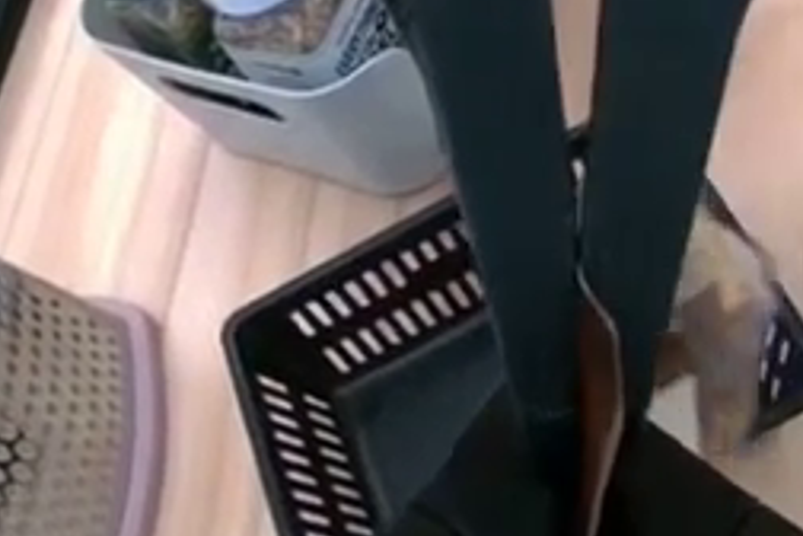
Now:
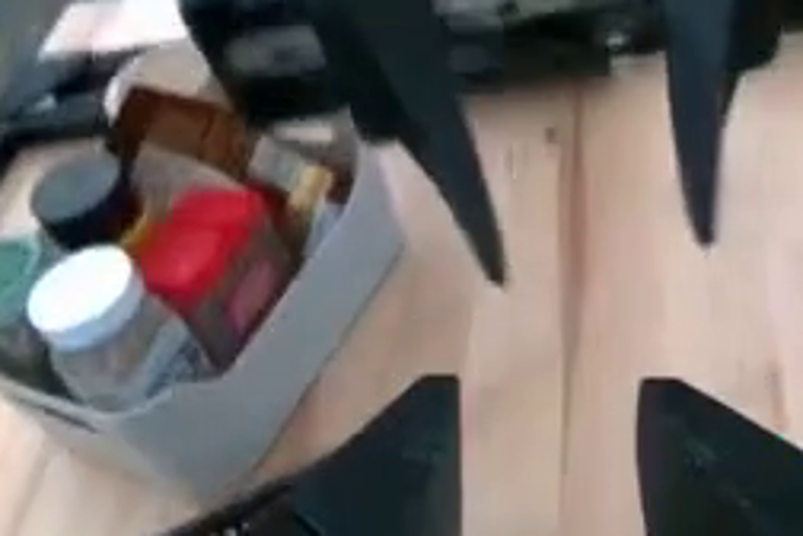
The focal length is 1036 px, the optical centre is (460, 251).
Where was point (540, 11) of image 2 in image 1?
out of view
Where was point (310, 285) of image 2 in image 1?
out of view
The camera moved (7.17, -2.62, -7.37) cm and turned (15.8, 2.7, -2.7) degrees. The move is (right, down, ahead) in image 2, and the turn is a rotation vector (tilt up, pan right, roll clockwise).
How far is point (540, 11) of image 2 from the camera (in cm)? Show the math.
In image 1: out of view, so can't triangulate
Depth: about 26.4 cm
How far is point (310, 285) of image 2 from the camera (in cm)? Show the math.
In image 1: out of view, so can't triangulate
Depth: about 47.5 cm
